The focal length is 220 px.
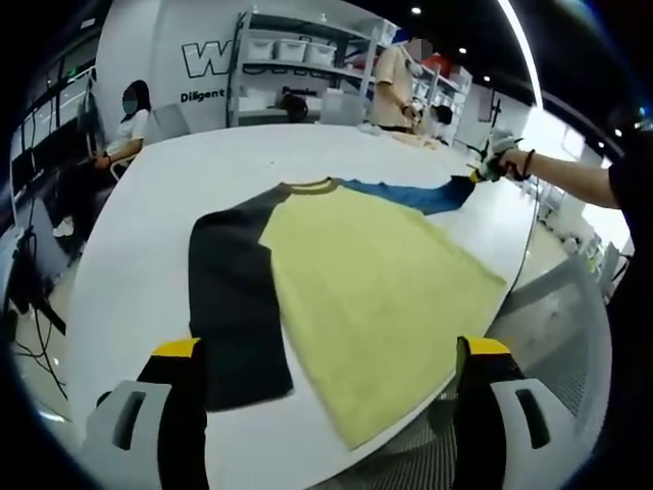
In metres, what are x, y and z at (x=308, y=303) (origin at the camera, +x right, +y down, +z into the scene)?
(-0.026, 0.064, 0.231)

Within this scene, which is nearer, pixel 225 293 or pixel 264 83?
pixel 225 293

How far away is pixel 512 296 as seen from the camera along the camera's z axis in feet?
0.96

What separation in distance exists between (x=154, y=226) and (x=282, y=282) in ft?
0.87

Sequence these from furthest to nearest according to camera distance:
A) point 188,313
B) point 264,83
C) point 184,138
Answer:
point 264,83, point 184,138, point 188,313

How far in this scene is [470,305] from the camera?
26.4 centimetres

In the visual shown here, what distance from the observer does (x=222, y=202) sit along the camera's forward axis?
0.36 meters

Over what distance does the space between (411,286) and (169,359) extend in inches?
10.98

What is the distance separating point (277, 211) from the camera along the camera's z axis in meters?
0.35

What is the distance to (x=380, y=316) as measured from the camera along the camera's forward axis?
0.767ft

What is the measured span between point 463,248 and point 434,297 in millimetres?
170

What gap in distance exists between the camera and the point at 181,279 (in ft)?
0.73

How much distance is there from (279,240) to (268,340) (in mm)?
149

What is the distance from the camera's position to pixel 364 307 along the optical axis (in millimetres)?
241

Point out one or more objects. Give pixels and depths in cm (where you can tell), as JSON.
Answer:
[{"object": "white table", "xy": [185, 185], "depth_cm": 39.8}, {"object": "blue sleeve", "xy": [407, 193], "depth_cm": 51.1}, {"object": "black sleeve", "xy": [234, 306], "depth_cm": 20.9}, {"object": "person", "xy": [128, 128]}]

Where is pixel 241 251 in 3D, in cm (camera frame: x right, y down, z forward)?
(-11.6, 0.8, 26.1)

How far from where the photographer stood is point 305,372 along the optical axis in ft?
0.58

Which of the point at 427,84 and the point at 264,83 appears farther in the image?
the point at 427,84
